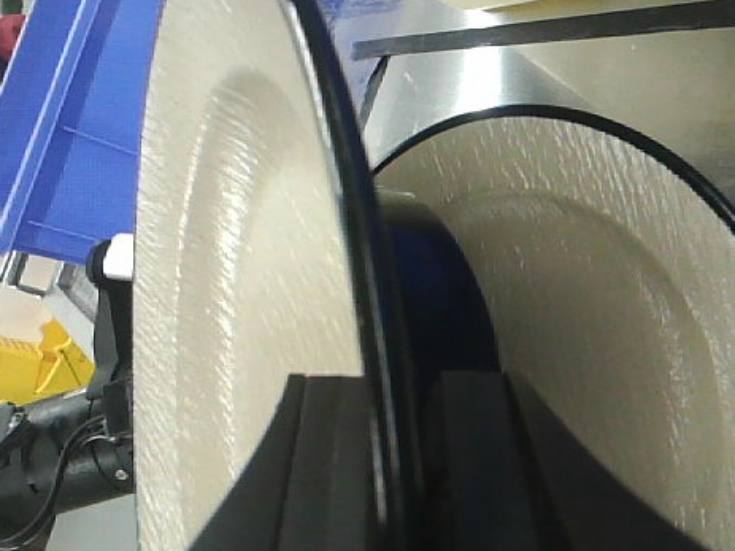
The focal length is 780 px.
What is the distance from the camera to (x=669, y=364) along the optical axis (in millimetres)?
266

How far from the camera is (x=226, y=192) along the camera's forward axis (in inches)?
9.43

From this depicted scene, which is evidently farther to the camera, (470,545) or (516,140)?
(516,140)

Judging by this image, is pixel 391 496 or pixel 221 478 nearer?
pixel 391 496

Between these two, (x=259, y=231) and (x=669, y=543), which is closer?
(x=669, y=543)

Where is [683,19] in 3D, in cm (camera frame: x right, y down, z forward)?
(16.4, -13.3, 39.5)

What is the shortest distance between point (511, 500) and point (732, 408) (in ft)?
0.60

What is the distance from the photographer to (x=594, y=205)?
278mm

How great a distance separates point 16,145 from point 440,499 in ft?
3.21

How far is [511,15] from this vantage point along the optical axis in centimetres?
52.2

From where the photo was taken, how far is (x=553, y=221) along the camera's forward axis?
0.29m

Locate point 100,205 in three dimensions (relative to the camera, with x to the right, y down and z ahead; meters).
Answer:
(-0.263, -0.070, 0.787)

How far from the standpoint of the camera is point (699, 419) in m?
0.26

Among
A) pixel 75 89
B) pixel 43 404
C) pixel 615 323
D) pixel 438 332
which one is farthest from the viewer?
pixel 75 89

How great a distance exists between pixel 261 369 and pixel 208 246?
0.142ft

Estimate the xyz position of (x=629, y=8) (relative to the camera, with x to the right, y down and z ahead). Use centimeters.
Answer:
(14.9, -15.1, 43.2)

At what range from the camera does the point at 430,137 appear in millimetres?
309

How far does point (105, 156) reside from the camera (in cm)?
77.8

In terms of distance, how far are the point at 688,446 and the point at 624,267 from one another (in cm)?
6.3

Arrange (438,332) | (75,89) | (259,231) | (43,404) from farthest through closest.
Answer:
(75,89) → (43,404) → (259,231) → (438,332)

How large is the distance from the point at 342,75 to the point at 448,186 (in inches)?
8.48

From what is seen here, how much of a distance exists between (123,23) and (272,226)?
0.61 metres

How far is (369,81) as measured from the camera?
0.66 m
